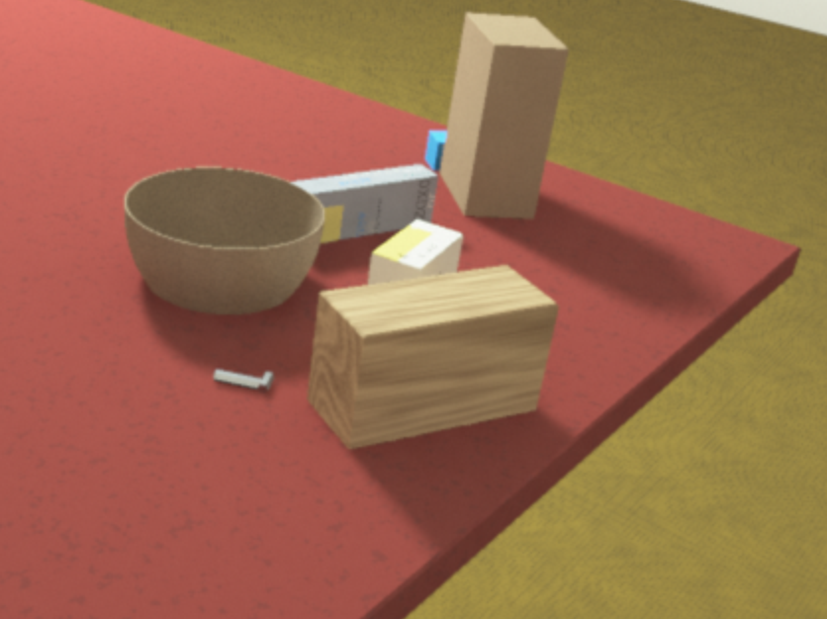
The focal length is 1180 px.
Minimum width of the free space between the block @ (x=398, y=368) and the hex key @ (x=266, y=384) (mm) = 26
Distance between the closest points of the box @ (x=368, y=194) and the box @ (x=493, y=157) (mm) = 41
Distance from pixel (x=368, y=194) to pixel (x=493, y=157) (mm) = 130
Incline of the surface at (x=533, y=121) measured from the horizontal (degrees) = 90
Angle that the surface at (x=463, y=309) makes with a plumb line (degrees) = 88
